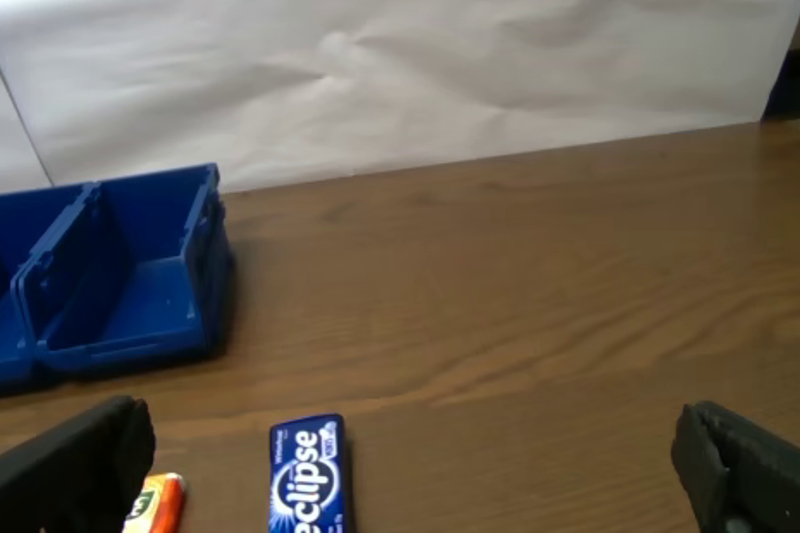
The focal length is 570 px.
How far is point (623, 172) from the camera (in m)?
0.584
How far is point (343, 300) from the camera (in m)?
0.425
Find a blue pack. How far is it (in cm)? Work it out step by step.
Location: (308, 490)
Opposite edges: (270, 473), (346, 473)
Apparent span = 346 - 270 = 76 px
Physical span ≈ 3.6 cm
Depth = focal length × physical span / apparent span = 570 × 3.6 / 76 = 27.0 cm
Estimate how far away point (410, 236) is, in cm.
50.1
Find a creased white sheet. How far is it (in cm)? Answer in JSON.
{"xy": [289, 45], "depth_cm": 53.6}
